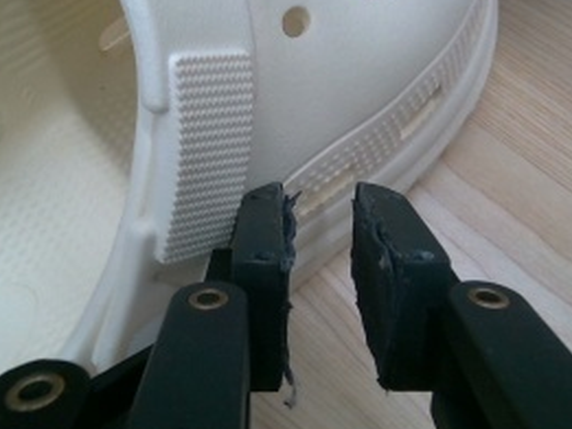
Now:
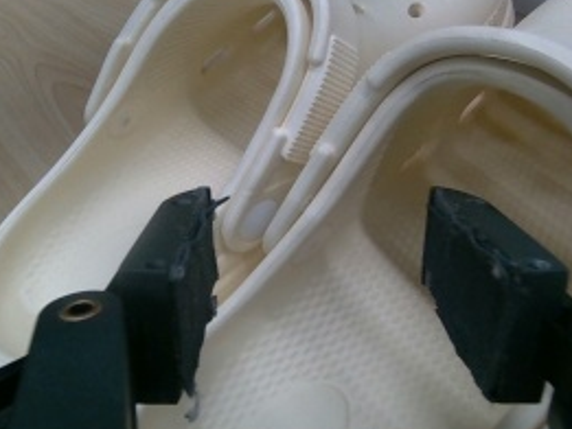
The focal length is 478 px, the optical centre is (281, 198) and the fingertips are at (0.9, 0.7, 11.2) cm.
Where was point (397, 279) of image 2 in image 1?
[102, 163]
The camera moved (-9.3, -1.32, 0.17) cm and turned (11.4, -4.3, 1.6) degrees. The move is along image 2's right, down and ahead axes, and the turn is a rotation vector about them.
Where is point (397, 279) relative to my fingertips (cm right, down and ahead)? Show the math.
In image 1: (102, 163)
Lens distortion: small
Without the rotation = (102, 163) rotated by (-11.4, 4.3, -1.6) degrees = (141, 263)
Parallax in x = 141 − 397 = -256 px
Pixels from centre = 141 − 281 = -140 px
Depth = (focal length × move right − pixels from centre × move ahead) / parallax = (478 × (-9.3) − (-140) × 0.17) / (-256) = (-4445.4 − (-23.8)) / (-256) = -4421.6 / (-256) = 17.3 cm
Right of the camera = (x − centre x) × depth / focal length = (397 − 281) × 17.3 / 478 = 4.2 cm
Down from the camera = (y − centre y) × depth / focal length = (279 − 198) × 17.3 / 478 = 2.9 cm
Offset = (right, down, depth) − fingertips = (4.2, 2.9, 17.3) − (0.9, 0.7, 11.2) = (3.3, 2.2, 6.1) cm
Between the fingers? no
